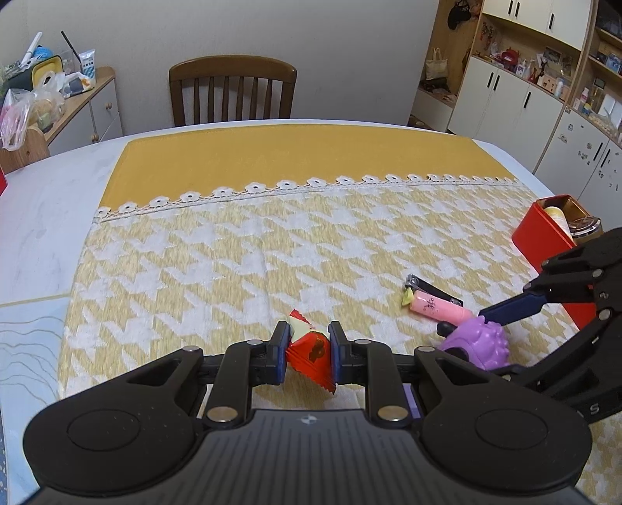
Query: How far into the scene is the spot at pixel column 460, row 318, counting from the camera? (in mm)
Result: Around 199 millimeters.
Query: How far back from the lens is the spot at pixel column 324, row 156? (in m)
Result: Around 0.360 meters.
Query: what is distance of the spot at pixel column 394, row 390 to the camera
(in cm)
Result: Around 6.8 centimeters.
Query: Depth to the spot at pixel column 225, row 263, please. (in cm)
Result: Around 22.4 centimeters.
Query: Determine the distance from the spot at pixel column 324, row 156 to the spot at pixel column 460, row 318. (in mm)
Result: Around 259 millimeters.
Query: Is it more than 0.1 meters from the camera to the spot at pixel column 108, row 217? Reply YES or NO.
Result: YES.
